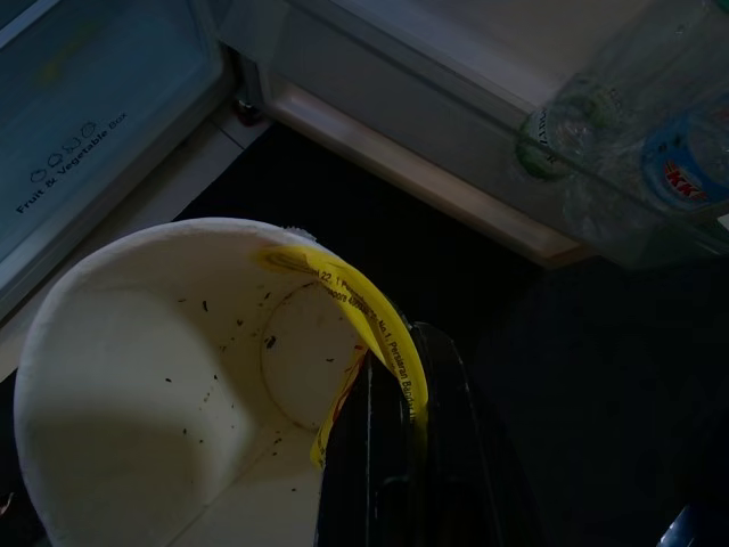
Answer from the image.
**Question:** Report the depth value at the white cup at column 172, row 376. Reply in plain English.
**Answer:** 4.8 inches, roughly.

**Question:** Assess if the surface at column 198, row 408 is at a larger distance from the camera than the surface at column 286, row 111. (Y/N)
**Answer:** N.

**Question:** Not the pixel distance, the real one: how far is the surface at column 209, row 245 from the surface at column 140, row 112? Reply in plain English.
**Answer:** Estimated: 23.9 inches.

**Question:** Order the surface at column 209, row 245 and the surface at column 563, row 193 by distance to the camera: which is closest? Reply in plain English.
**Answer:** Should be the surface at column 209, row 245.

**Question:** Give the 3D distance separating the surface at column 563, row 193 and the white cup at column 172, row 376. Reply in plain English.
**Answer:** Close to 12.4 inches.

